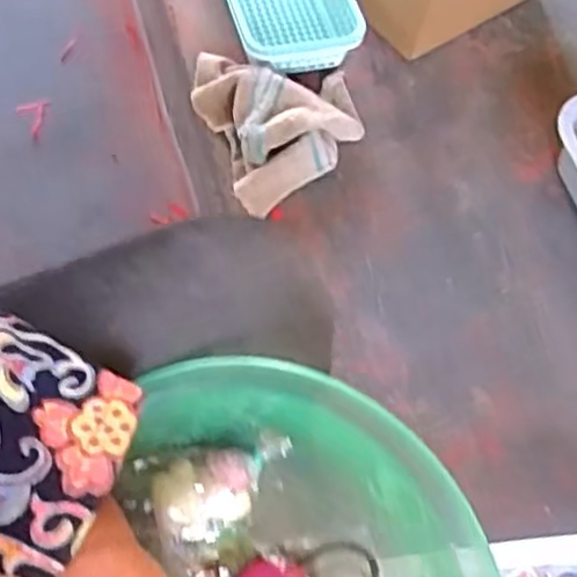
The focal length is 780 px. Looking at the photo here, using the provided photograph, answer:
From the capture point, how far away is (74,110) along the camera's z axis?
1020mm

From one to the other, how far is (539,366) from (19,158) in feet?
2.12

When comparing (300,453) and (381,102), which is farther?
(381,102)

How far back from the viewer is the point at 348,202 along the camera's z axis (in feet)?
2.65

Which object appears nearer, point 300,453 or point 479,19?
point 300,453

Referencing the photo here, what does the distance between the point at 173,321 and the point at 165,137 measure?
2.083ft

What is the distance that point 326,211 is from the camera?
798 millimetres

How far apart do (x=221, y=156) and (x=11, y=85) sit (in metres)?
0.40

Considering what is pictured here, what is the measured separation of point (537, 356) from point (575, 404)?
1.96 inches

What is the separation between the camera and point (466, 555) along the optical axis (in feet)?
1.30

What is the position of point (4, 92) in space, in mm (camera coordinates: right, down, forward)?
(-389, -269, 1013)

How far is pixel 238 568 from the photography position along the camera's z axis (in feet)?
1.43

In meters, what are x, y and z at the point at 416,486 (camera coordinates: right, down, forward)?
(0.059, 0.094, 0.401)

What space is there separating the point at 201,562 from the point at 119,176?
634 mm

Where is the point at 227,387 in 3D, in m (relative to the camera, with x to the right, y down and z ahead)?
(-0.033, 0.051, 0.414)

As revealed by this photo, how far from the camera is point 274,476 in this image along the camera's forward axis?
0.45m

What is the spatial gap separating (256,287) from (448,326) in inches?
14.40

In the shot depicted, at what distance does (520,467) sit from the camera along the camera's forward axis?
0.70 m

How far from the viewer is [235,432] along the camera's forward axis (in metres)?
0.44

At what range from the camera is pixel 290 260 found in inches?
17.49
